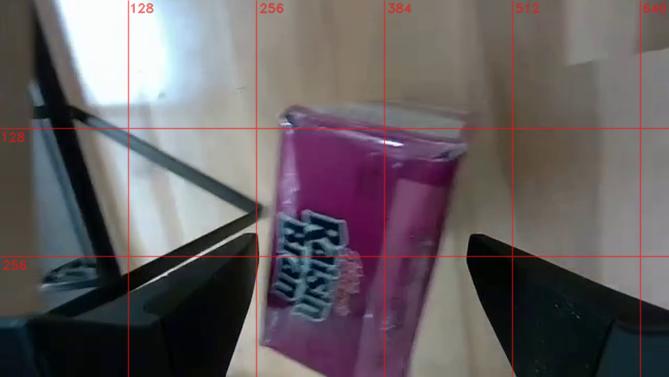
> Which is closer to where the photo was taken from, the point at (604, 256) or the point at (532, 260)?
The point at (532, 260).
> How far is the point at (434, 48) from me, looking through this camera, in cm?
~17.3 cm.
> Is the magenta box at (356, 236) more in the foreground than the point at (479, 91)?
Yes.
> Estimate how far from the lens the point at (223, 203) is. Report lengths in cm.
~25.5 cm.
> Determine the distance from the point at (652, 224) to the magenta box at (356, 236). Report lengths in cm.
~16.5 cm.
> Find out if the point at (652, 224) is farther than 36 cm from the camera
No.
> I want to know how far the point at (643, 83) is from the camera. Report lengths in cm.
~14.6 cm.
